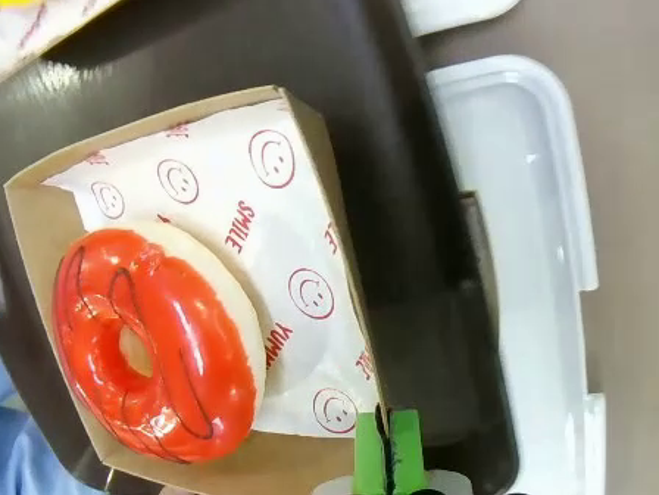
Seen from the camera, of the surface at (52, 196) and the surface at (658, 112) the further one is the surface at (658, 112).
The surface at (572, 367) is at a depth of 406mm.
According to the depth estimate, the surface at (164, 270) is 152mm from the camera.
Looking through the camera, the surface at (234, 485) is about 188mm away.
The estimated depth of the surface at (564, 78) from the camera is 349mm.
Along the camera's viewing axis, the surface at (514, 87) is 347mm out.
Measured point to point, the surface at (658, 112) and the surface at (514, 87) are 114mm apart.
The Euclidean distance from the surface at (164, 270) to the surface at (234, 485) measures 92mm.
